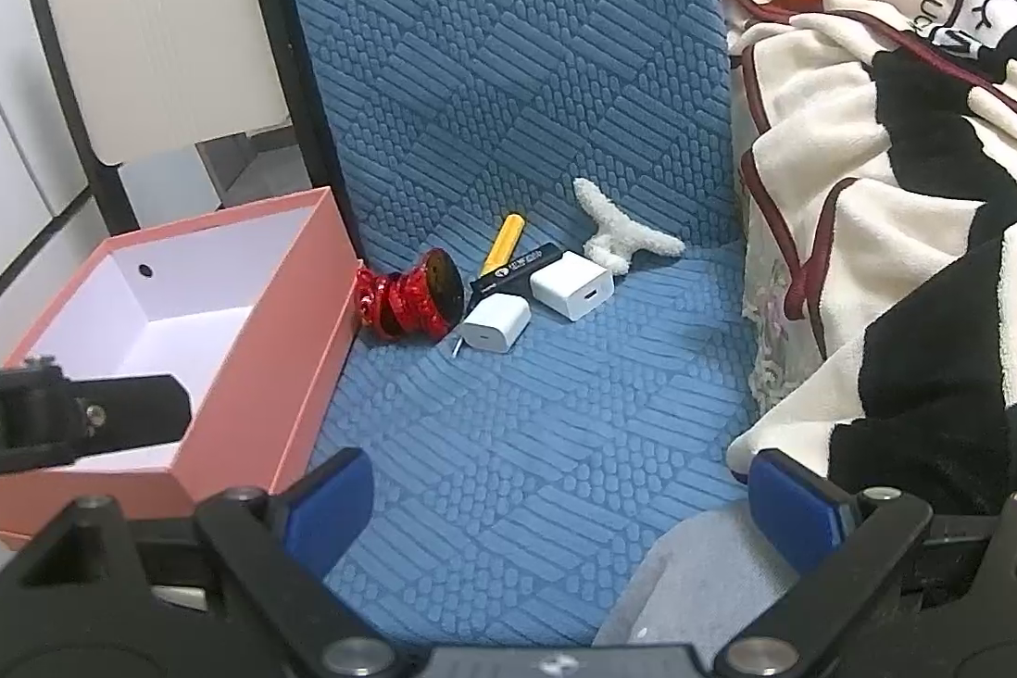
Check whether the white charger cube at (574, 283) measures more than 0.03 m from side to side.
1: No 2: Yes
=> 2: Yes
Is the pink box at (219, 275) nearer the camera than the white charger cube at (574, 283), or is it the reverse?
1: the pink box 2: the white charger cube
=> 2: the white charger cube
